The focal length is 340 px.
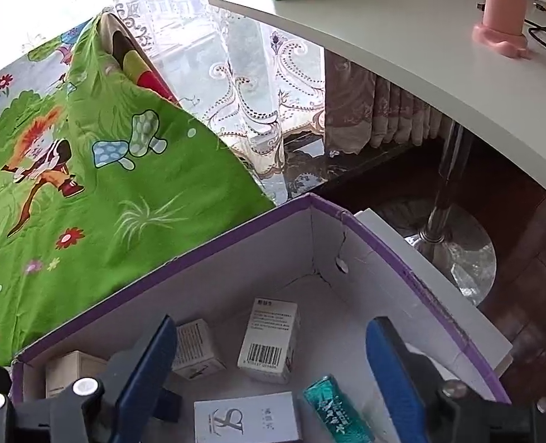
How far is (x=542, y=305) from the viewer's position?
2.593 feet

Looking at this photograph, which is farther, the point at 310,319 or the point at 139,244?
the point at 310,319

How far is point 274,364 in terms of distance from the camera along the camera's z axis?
26.0 centimetres

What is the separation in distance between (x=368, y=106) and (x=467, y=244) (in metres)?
0.50

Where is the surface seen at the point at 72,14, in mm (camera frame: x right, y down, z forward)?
(-414, -432, 525)

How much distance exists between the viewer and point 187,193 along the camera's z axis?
0.30 m

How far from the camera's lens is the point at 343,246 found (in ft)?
0.93

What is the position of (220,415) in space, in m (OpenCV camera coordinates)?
(-0.042, 0.156, 0.241)

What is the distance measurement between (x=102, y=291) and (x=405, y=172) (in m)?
1.05

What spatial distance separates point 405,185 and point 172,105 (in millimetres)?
914

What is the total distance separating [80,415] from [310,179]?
98.5cm

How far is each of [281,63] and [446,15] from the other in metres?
0.62

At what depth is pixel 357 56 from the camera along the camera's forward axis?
27.0cm

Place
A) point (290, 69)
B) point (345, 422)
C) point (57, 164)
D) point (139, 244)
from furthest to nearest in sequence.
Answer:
1. point (290, 69)
2. point (57, 164)
3. point (139, 244)
4. point (345, 422)

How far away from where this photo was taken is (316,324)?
0.32 meters

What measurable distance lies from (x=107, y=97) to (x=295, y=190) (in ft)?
2.22

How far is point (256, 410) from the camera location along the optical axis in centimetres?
24.1

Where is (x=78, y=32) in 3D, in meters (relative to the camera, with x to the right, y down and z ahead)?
(-0.394, -0.388, 0.538)

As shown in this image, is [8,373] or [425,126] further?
[425,126]

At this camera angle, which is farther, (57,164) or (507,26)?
(57,164)

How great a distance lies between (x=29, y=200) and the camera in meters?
0.36

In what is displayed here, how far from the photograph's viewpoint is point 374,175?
3.604 ft

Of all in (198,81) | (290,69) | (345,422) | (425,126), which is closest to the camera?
(345,422)
